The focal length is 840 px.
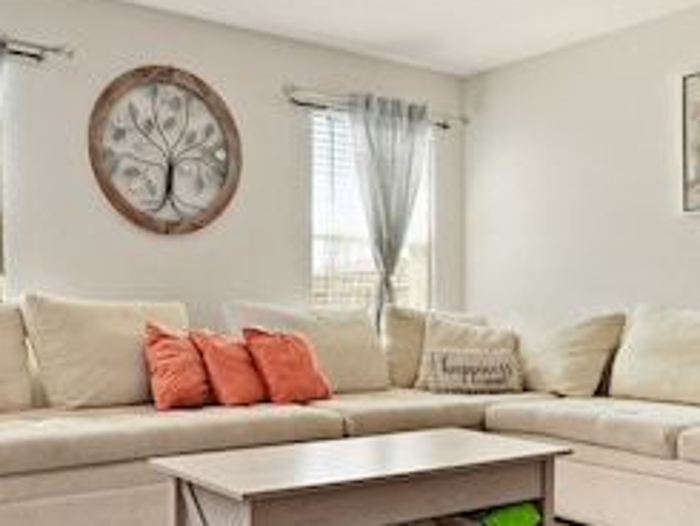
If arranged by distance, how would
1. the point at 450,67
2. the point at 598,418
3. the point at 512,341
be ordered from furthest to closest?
the point at 450,67
the point at 512,341
the point at 598,418

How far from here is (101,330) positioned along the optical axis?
3.44 m

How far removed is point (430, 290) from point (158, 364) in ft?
7.64

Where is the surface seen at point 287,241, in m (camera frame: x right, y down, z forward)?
(-0.37, -0.11, 4.64)

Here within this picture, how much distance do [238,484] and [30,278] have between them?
7.02 ft

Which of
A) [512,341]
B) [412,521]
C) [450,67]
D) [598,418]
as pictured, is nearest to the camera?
[412,521]

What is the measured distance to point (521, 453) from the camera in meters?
2.49

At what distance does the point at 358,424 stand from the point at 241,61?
6.96ft

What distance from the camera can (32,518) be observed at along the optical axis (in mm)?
2542

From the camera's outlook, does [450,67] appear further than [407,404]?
Yes

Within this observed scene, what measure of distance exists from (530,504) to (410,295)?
2.80 m

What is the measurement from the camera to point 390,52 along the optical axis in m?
5.04

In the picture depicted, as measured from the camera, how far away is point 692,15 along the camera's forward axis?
442 centimetres

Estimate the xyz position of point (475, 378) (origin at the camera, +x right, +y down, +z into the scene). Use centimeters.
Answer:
(60, 58, 421)

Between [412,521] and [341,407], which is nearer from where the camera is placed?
[412,521]

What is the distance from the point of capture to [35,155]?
12.2 ft

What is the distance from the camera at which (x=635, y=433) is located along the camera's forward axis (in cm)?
333

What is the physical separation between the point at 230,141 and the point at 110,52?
0.76 m

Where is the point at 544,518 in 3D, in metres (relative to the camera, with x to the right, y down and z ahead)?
(0.57, 0.78, 2.57)

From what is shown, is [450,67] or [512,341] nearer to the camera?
[512,341]

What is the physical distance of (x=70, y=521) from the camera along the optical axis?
2623mm

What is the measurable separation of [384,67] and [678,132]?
1670 mm

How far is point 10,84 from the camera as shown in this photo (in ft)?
12.0
